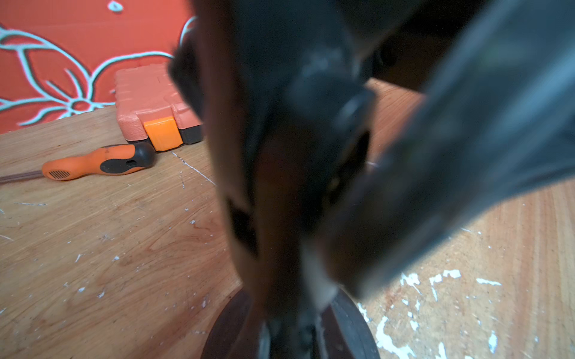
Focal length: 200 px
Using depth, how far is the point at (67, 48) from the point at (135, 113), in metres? ~0.235m
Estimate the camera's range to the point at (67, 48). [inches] Around 13.1in.
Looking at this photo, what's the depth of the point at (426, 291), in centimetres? Approximately 16.7cm.
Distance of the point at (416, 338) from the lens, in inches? It's roughly 5.7in from the lens.
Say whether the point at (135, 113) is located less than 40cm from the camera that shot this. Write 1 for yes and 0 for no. 1
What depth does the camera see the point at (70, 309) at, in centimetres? 15.0cm or so.
